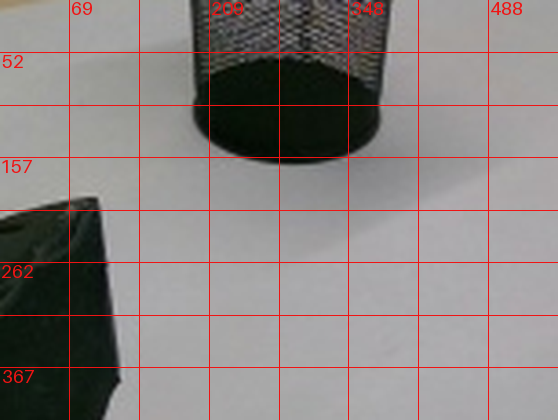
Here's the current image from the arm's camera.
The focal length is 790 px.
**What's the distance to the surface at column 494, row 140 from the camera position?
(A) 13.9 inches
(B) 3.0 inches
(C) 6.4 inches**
A

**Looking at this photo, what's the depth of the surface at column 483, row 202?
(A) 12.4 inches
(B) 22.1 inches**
A

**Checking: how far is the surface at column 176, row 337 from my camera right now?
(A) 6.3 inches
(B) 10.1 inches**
B

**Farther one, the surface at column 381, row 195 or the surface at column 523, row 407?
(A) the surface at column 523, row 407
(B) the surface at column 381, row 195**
B

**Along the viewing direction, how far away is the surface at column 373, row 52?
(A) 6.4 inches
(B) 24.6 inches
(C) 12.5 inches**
C

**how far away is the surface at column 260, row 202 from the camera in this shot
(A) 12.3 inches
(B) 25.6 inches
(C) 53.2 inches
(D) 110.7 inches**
A

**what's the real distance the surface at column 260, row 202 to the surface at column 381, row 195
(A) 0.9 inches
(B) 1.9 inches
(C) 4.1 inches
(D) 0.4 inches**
B

